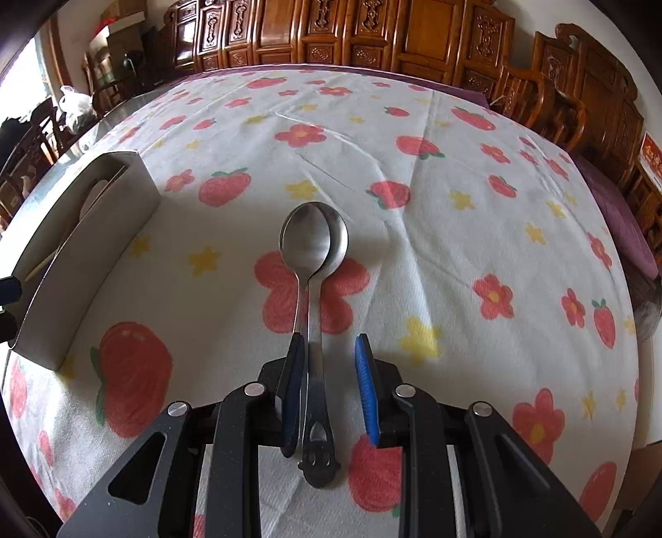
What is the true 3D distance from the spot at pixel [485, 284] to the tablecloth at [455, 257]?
Roughly 2.9 cm
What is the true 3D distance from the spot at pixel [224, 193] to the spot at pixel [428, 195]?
Roughly 17.1 cm
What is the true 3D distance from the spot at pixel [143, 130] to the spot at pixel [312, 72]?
Roughly 35.6 cm
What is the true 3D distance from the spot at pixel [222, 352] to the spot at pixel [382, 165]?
Roughly 19.8 cm
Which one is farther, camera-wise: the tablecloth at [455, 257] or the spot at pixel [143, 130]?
The spot at pixel [143, 130]
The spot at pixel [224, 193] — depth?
Roughly 19.5 cm
